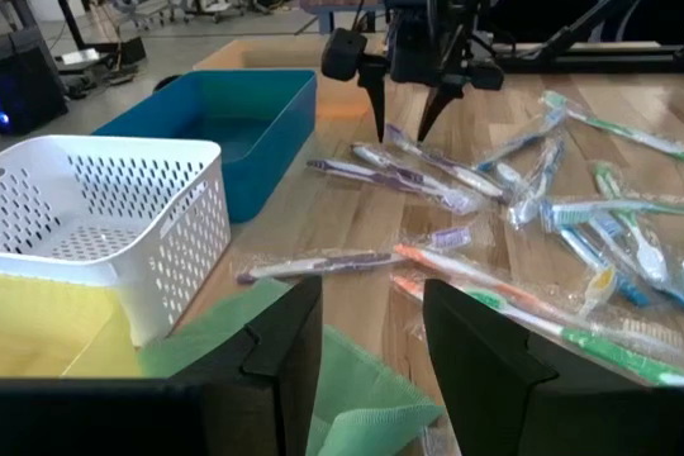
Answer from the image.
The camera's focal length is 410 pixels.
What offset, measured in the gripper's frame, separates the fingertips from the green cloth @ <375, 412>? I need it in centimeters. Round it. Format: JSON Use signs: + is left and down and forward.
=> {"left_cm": -1, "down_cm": 9, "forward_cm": 6}
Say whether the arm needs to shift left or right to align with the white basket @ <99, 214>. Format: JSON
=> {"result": "left"}
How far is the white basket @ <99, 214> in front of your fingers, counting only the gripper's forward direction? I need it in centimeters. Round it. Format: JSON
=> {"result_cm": 28}
